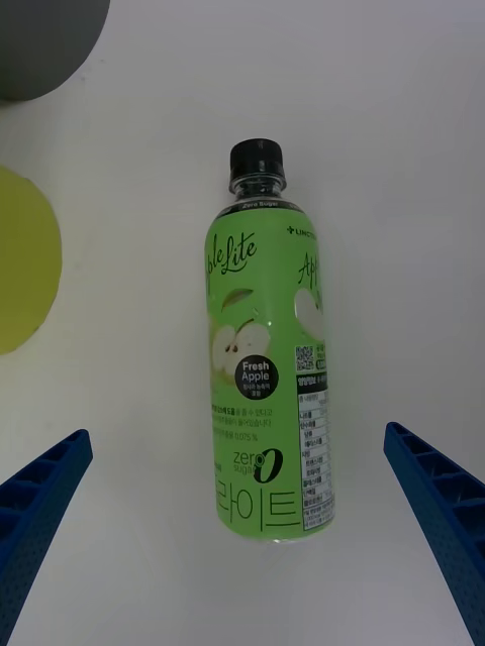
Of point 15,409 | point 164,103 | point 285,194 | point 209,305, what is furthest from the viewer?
point 15,409

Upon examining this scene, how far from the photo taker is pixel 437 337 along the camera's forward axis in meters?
0.22

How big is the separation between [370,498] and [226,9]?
33.2 centimetres

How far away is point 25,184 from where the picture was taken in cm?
30.0

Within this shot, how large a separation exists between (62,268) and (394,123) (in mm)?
252

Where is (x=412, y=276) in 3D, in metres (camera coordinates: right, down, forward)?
(0.097, -0.028, 0.224)

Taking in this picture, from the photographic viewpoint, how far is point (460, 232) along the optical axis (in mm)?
217

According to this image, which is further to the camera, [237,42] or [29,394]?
[29,394]

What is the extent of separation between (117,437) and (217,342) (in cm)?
13.4

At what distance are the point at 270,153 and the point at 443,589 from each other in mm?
252

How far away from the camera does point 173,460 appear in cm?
26.9

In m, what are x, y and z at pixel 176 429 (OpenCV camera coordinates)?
(-0.044, 0.071, 0.270)

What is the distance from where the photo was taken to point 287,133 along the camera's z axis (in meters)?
0.26

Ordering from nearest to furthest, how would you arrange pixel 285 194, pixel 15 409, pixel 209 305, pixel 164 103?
pixel 209 305 → pixel 285 194 → pixel 164 103 → pixel 15 409

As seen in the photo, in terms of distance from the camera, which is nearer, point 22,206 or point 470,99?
point 470,99

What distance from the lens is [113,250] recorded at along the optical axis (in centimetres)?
29.2

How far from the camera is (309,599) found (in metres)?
0.23

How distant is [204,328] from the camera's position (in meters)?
0.27

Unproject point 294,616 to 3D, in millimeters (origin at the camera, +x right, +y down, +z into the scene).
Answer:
(32, 175, 236)

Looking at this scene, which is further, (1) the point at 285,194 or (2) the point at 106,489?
(2) the point at 106,489

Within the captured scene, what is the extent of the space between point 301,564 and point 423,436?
106 millimetres

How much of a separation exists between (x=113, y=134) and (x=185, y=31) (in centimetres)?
8.8

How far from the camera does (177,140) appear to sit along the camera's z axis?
0.915 ft
